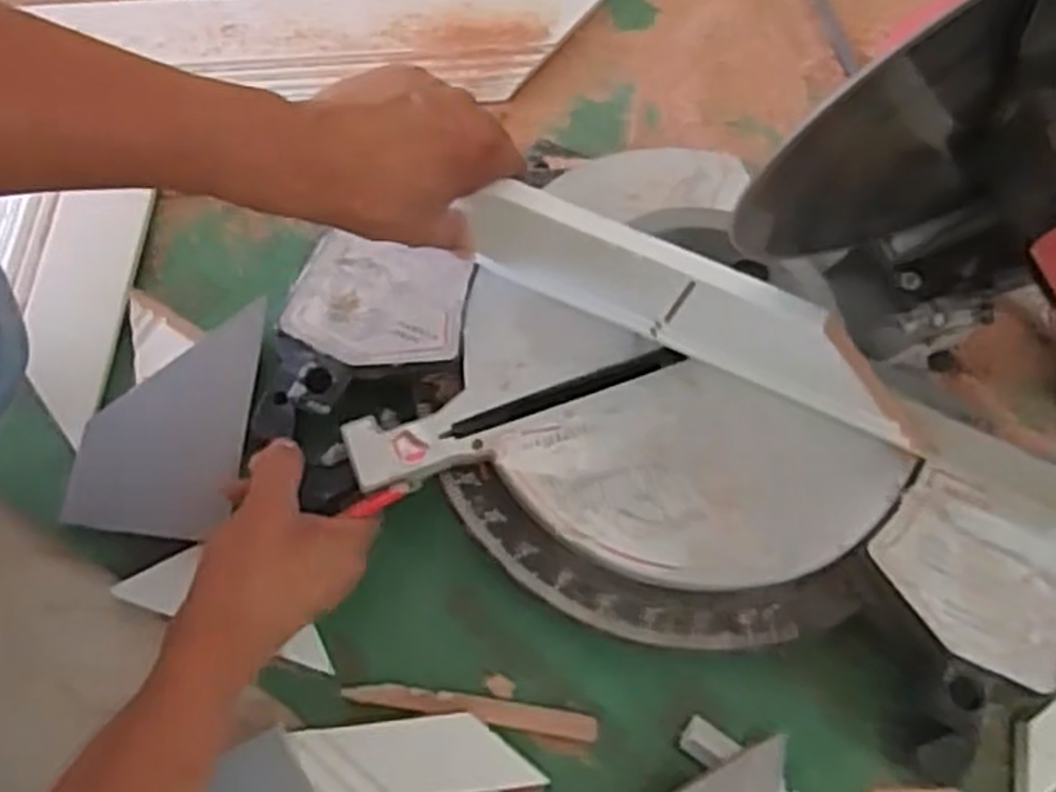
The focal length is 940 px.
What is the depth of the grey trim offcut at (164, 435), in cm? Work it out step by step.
Edge pixels: (246, 306), (201, 541)
Real size: about 14.8 cm
Apparent size = sqrt((246 - 201)^2 + (541 - 306)^2) = 239 px
Depth = focal length * real size / apparent size = 940 * 14.8 / 239 = 58.2 cm
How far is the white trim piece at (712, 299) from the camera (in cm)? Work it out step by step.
Edge pixels: (461, 208), (863, 382)
Real size: about 23.0 cm
Apparent size = sqrt((863 - 461)^2 + (382 - 208)^2) = 438 px
Depth = focal length * real size / apparent size = 940 * 23.0 / 438 = 49.4 cm
